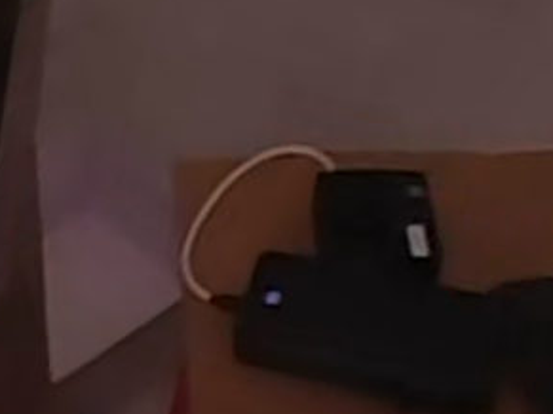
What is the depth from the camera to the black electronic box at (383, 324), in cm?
83.7
